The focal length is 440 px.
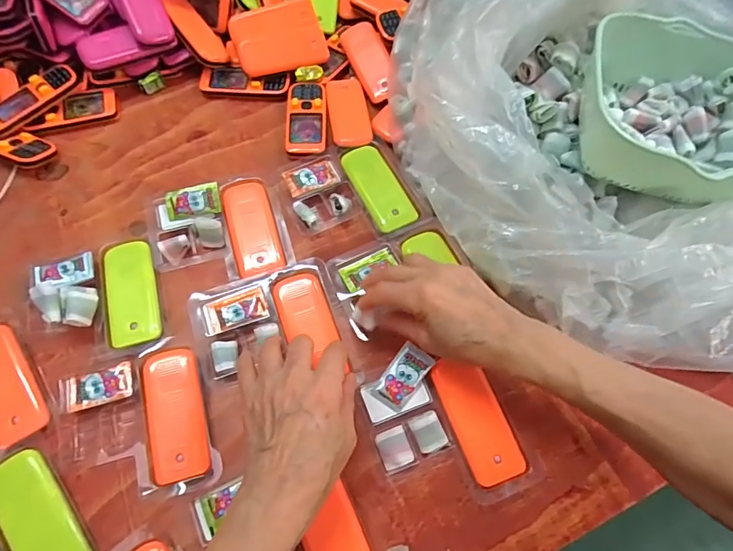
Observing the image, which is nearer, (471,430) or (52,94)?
(471,430)

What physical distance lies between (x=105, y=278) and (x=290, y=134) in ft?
0.804

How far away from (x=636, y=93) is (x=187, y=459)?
0.513 m

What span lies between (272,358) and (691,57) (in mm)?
467

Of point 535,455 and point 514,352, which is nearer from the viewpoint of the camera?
point 514,352

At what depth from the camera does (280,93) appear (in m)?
0.522

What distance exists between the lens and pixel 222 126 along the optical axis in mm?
502

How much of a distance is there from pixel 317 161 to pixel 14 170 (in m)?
0.333

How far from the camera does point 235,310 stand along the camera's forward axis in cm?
38.9

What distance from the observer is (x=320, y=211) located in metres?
0.454

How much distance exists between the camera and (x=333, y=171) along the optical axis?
1.528 ft

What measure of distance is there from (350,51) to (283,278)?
1.018 feet

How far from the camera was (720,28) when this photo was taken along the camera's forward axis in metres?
0.415

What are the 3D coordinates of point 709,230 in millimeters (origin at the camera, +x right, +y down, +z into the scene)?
(259, -34, 346)

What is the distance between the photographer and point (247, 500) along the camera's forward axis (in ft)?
0.853

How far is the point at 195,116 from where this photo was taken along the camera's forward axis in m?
0.505

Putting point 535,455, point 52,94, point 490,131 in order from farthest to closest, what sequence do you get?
point 52,94
point 535,455
point 490,131

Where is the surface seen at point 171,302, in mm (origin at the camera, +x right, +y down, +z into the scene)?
(-182, 25, 396)

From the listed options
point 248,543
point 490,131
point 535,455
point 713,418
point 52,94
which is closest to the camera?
point 248,543

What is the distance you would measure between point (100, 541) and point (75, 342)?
0.167 meters

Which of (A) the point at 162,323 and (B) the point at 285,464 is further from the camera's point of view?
(A) the point at 162,323

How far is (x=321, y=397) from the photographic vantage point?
0.284m

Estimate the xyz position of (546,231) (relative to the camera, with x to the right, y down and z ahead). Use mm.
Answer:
(138, -34, 344)
